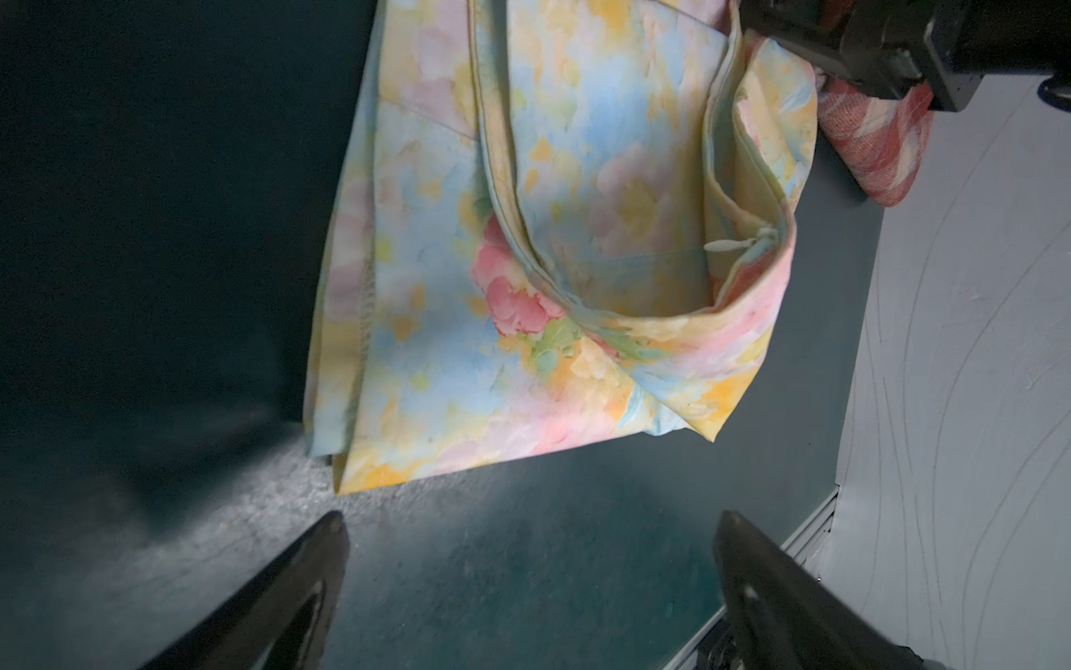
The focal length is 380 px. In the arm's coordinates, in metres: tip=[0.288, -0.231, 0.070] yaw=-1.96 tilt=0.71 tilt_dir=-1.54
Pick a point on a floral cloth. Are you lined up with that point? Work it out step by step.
Floral cloth: at (563, 233)
Where the gripper would land, going straight down: (454, 461)
Error right in the image ~ 0.048 m
Error up in the image ~ 0.073 m
Image right, in the arm's axes = (cos(yaw), sin(yaw)) = (cos(-1.96), sin(-1.96)) = (-0.379, -0.925)
Image up, in the arm's axes = (-sin(yaw), cos(yaw)) = (0.925, -0.379)
Move = error right * image right + error up * image up = 0.048 * (-0.379, -0.925) + 0.073 * (0.925, -0.379) = (0.049, -0.072) m
Goal = tip + move = (0.288, -0.231) + (0.049, -0.072) = (0.337, -0.303) m
Length of the move = sqrt(0.049**2 + (-0.072)**2) = 0.087 m
Lined up (within 0.02 m)? 0.087 >= 0.02, so no
